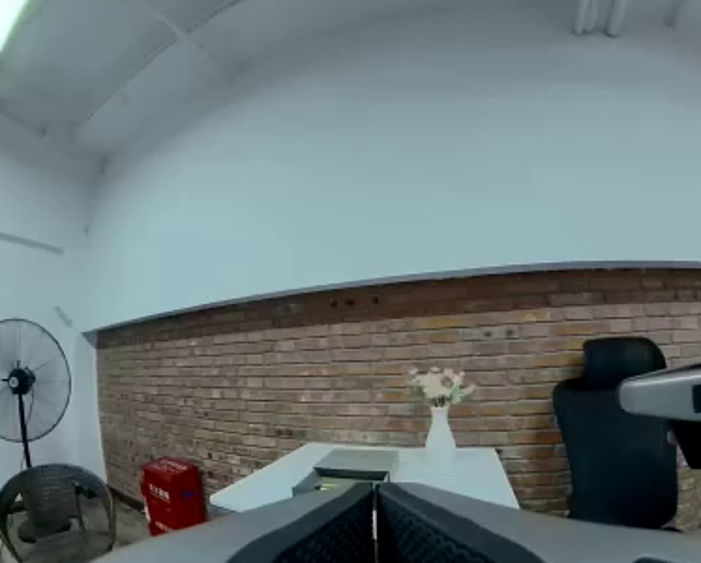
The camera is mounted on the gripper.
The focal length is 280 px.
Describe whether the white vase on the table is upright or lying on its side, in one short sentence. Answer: The white vase is standing upright.
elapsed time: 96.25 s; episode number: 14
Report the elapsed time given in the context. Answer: 96.25 s
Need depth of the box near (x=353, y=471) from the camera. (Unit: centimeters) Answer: 68
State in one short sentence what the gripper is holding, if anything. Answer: The gripper isn't holding anything.
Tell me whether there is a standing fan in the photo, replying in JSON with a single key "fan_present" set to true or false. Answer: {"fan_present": true}
